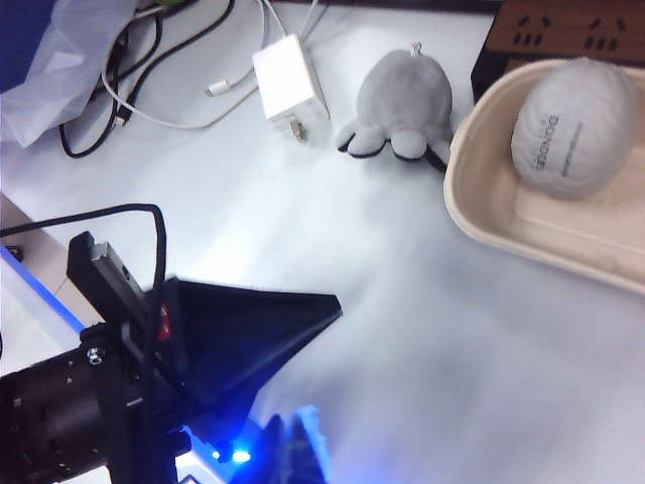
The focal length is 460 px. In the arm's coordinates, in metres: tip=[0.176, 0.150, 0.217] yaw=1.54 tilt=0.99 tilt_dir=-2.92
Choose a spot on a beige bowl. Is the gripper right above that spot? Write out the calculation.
Beige bowl: at (484, 216)
Where the gripper would land: (434, 431)
Error right in the image: about 0.041 m
Error up in the image: about 0.123 m
Image right, in the arm's axes = (cos(yaw), sin(yaw)) = (cos(1.54), sin(1.54)) = (0.031, 1.000)
Image up, in the arm's axes = (-sin(yaw), cos(yaw)) = (-1.000, 0.031)
Move = error right * image right + error up * image up = 0.041 * (0.031, 1.000) + 0.123 * (-1.000, 0.031) = (-0.122, 0.045) m
Goal = tip + move = (0.176, 0.150) + (-0.122, 0.045) = (0.054, 0.195) m
Length of the move = sqrt((-0.122)^2 + 0.045^2) = 0.130 m
Lined up (within 0.02 m)? 0.130 >= 0.02, so no
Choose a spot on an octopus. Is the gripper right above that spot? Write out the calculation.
Octopus: at (397, 108)
Where the gripper would land: (434, 431)
Error right in the image: about 0.001 m
Error up in the image: about 0.176 m
Image right, in the arm's axes = (cos(yaw), sin(yaw)) = (cos(1.54), sin(1.54)) = (0.031, 1.000)
Image up, in the arm's axes = (-sin(yaw), cos(yaw)) = (-1.000, 0.031)
Move = error right * image right + error up * image up = 0.001 * (0.031, 1.000) + 0.176 * (-1.000, 0.031) = (-0.176, 0.006) m
Goal = tip + move = (0.176, 0.150) + (-0.176, 0.006) = (0.000, 0.156) m
Length of the move = sqrt((-0.176)^2 + 0.006^2) = 0.176 m
Lined up (within 0.02 m)? 0.176 >= 0.02, so no
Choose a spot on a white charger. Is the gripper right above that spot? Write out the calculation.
White charger: at (289, 85)
Where the gripper would land: (434, 431)
Error right in the image: about -0.089 m
Error up in the image: about 0.244 m
Image right, in the arm's axes = (cos(yaw), sin(yaw)) = (cos(1.54), sin(1.54)) = (0.031, 1.000)
Image up, in the arm's axes = (-sin(yaw), cos(yaw)) = (-1.000, 0.031)
Move = error right * image right + error up * image up = -0.089 * (0.031, 1.000) + 0.244 * (-1.000, 0.031) = (-0.247, -0.081) m
Goal = tip + move = (0.176, 0.150) + (-0.247, -0.081) = (-0.071, 0.069) m
Length of the move = sqrt((-0.247)^2 + (-0.081)^2) = 0.260 m
Lined up (within 0.02 m)? 0.260 >= 0.02, so no
